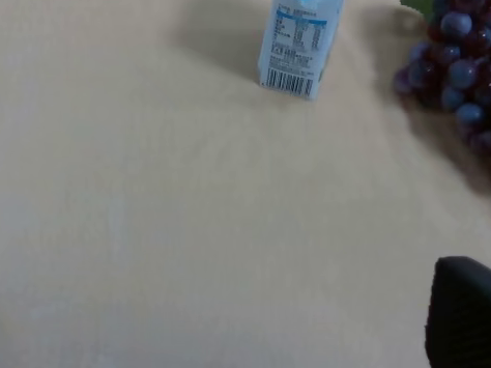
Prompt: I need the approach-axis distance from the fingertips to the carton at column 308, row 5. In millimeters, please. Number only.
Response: 290

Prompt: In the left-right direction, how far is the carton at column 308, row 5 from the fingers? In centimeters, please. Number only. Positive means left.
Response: -7.2

